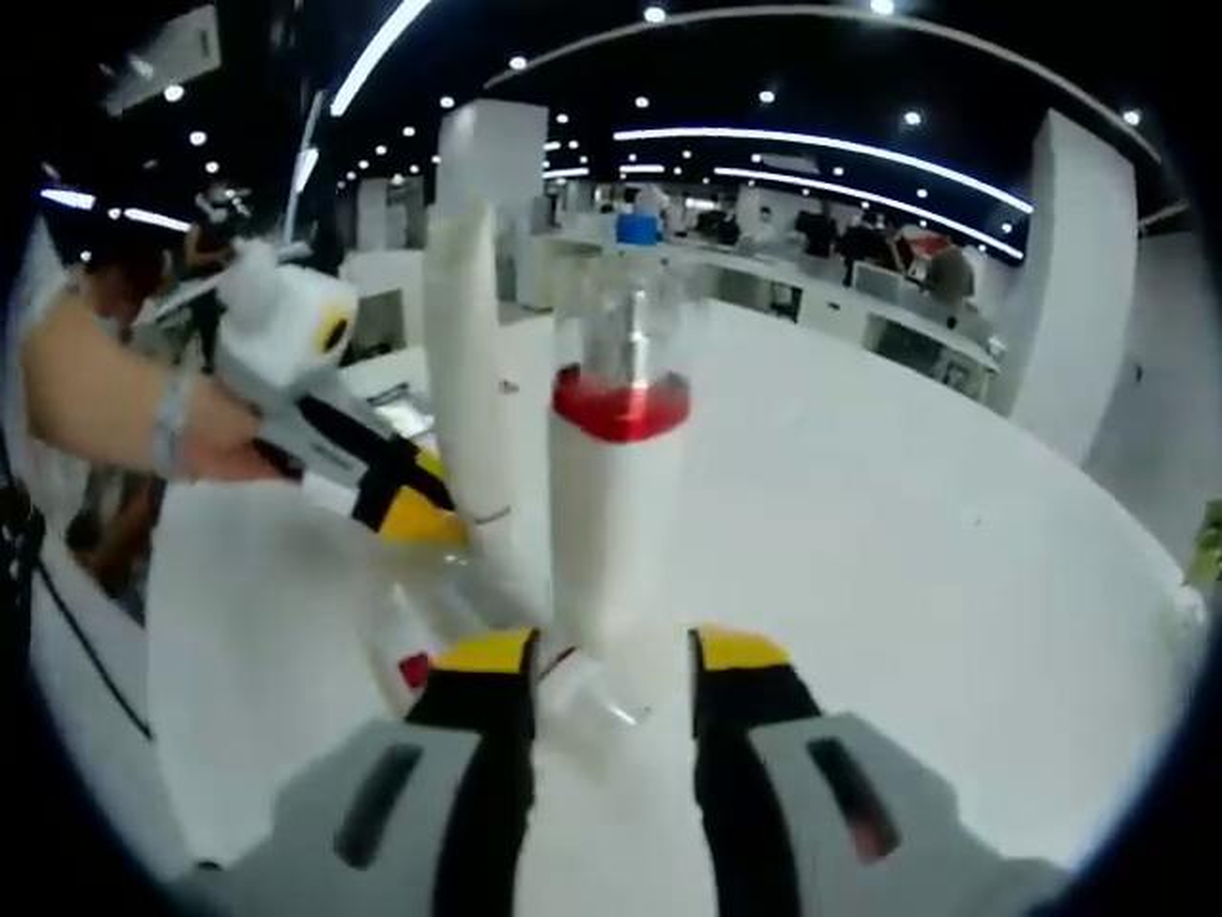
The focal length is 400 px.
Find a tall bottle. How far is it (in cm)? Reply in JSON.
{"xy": [621, 390], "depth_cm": 11.4}
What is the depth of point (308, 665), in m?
0.143
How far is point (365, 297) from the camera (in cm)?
155.6
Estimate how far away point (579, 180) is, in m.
4.275
